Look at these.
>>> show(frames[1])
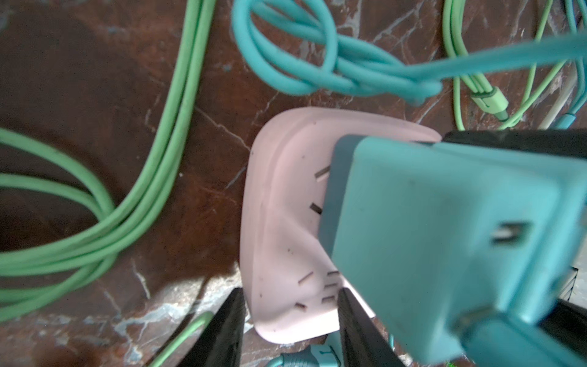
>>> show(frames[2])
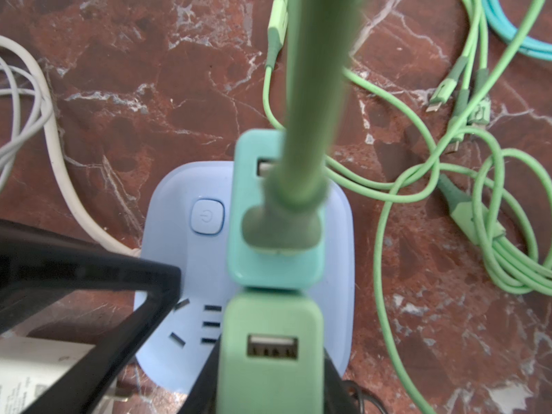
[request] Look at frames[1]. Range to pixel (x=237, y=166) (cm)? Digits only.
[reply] 9.4
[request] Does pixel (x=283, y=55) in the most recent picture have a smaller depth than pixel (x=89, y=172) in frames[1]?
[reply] Nope.
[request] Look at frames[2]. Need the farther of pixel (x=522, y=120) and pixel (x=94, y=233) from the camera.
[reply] pixel (x=522, y=120)
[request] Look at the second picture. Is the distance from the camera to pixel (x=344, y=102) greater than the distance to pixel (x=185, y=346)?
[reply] Yep.
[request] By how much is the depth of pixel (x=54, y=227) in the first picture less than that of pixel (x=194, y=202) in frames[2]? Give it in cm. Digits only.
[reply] 3.6
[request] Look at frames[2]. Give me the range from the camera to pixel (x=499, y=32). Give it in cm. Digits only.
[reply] 15.5
